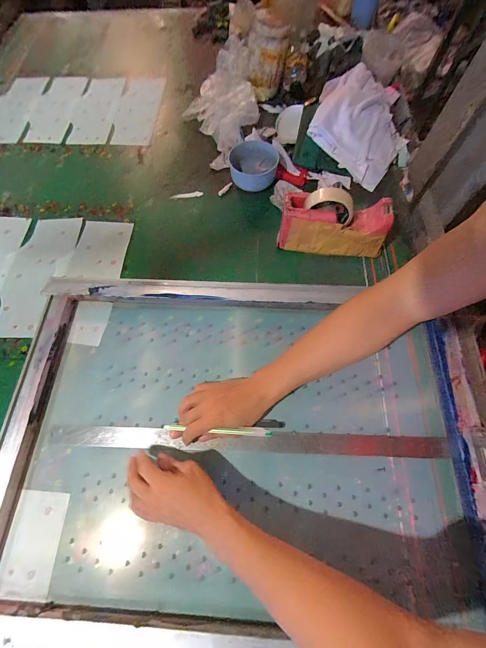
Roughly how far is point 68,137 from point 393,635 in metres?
1.076

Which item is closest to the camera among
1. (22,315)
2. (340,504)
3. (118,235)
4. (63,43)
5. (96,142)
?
(340,504)

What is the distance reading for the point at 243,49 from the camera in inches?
28.27

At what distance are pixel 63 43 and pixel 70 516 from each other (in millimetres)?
1282

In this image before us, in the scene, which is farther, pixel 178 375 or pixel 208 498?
pixel 178 375

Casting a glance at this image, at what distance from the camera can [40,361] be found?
49.9 cm

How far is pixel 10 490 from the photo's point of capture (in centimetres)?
43.7

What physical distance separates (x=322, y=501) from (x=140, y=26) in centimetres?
125.2

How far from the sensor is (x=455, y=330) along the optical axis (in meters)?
0.486

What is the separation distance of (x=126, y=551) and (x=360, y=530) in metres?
0.333

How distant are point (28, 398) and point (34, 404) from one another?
0.046ft

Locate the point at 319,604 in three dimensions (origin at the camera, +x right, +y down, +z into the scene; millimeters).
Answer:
(74, 272, 280)

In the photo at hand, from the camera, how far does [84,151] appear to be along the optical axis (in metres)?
0.736

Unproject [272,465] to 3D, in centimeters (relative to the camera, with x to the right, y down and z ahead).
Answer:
(4.6, 22.0, 45.1)

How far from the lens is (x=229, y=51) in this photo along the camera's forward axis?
2.352 feet

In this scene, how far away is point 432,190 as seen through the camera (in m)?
0.641

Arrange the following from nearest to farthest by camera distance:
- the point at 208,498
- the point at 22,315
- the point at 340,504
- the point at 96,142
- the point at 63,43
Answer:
the point at 208,498 < the point at 340,504 < the point at 22,315 < the point at 96,142 < the point at 63,43

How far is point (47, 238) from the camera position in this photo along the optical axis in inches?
24.87

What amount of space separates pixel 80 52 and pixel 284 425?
4.139 feet

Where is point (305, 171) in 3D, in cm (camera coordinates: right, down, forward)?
(14.3, -35.0, 66.5)

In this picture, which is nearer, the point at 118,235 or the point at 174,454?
the point at 174,454

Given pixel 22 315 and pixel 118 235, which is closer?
pixel 22 315

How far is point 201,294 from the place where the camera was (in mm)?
540
